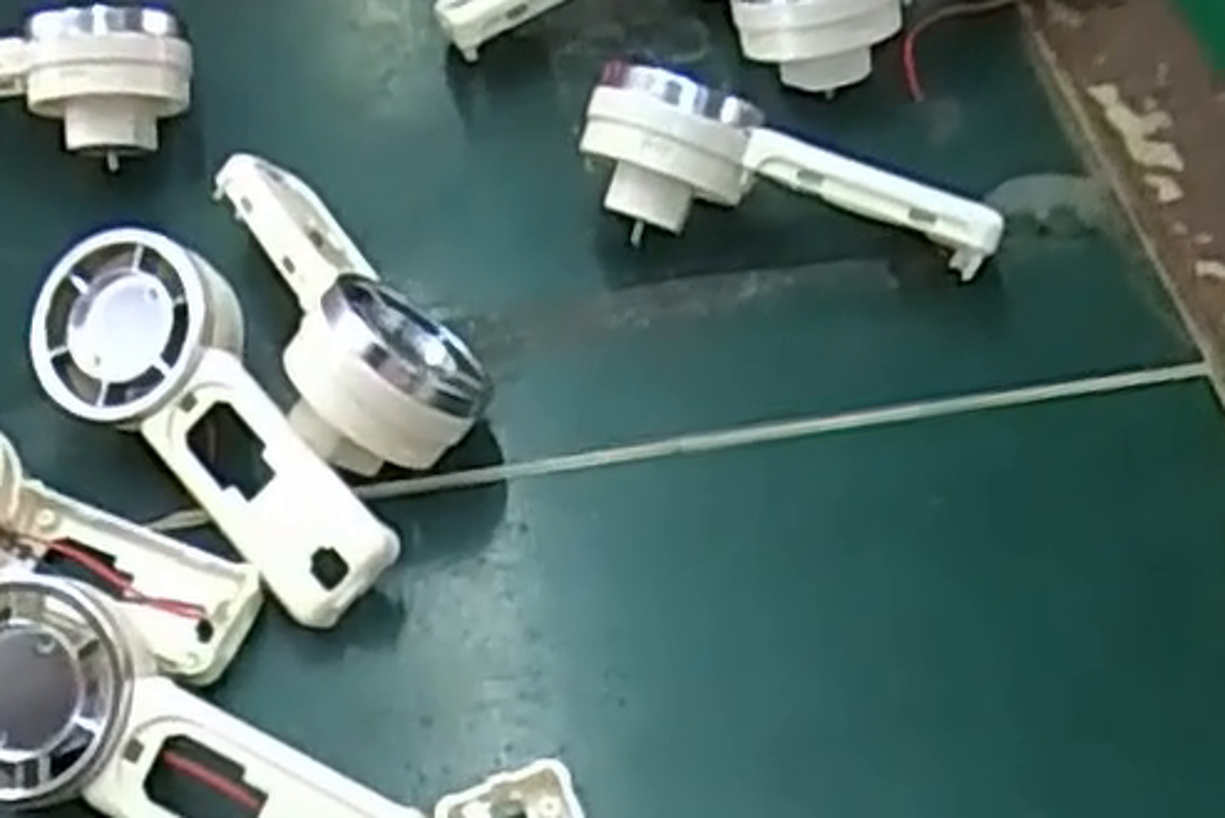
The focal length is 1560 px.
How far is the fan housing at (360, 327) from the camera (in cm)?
33.2
